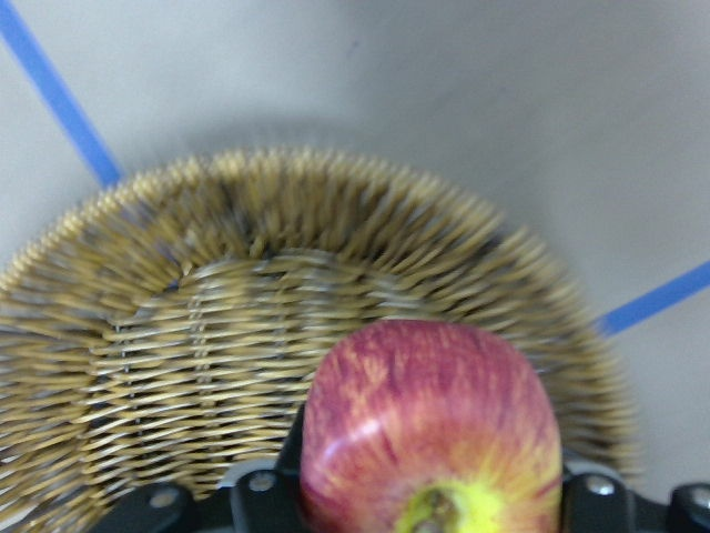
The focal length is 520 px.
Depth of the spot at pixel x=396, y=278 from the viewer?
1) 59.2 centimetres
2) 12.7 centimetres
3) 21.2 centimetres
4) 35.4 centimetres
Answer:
3)
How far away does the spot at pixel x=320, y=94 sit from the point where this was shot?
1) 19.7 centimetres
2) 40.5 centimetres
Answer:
1)
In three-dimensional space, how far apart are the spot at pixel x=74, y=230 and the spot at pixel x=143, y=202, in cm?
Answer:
2.7 centimetres.
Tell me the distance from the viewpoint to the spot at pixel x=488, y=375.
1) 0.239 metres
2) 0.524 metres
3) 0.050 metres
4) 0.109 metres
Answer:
4)
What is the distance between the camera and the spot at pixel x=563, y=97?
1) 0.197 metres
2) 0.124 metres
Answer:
1)
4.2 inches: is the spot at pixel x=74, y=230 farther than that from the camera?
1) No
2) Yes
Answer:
2)
